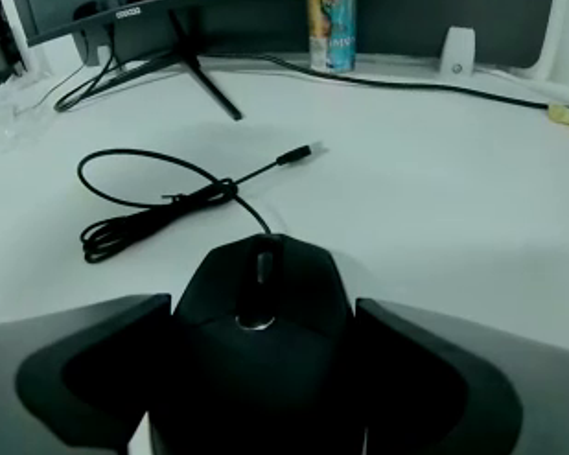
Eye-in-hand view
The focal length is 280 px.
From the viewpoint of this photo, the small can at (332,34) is 25.5 cm away.
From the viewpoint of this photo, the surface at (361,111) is 23.7 cm away.
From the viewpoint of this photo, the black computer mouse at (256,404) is 7.9 cm away.
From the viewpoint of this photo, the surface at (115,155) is 22.2 cm away.
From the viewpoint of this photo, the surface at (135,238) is 15.4 cm away.
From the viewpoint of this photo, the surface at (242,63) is 34.5 cm away.
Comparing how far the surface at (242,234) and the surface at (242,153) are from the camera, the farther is the surface at (242,153).
